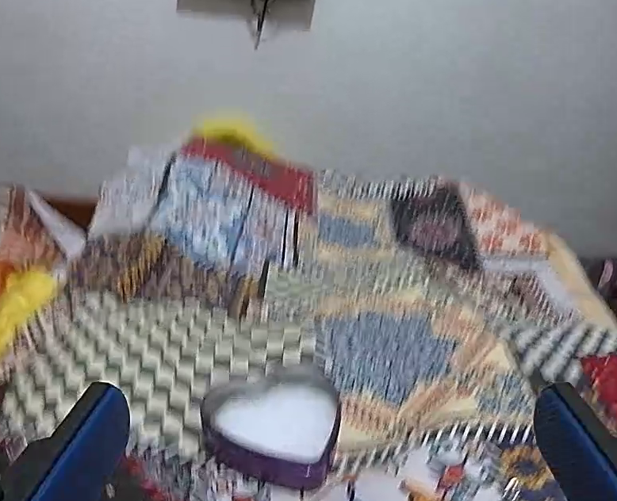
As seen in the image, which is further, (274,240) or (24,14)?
(24,14)

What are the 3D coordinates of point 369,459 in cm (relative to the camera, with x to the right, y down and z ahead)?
(4.1, 14.5, 31.5)

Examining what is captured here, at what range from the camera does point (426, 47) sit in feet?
4.661

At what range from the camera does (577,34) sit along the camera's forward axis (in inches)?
55.52

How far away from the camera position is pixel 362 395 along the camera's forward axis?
0.382 meters

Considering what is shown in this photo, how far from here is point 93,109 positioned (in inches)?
55.66

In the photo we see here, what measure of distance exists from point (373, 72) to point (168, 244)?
43.20 inches

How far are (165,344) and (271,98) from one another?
3.932 ft

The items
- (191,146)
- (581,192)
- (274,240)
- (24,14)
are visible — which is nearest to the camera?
(274,240)

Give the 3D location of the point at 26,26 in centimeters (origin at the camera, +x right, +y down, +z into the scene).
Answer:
(-91.5, -71.4, 125.8)

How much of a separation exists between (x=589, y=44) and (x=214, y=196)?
1516 mm

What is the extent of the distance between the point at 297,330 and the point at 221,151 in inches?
18.22

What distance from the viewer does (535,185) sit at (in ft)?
5.446

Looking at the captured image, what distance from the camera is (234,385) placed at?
1.144ft

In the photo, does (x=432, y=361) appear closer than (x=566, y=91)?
Yes

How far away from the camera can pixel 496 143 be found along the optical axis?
1.581m

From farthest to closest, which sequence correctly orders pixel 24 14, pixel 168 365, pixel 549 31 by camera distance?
pixel 549 31, pixel 24 14, pixel 168 365

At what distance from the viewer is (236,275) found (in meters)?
0.590

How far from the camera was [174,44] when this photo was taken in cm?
135.6

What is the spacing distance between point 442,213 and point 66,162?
1.240 metres

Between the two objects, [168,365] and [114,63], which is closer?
[168,365]

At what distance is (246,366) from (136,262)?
0.675 feet

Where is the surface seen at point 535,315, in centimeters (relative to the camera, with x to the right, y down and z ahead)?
(33.0, 9.5, 65.4)
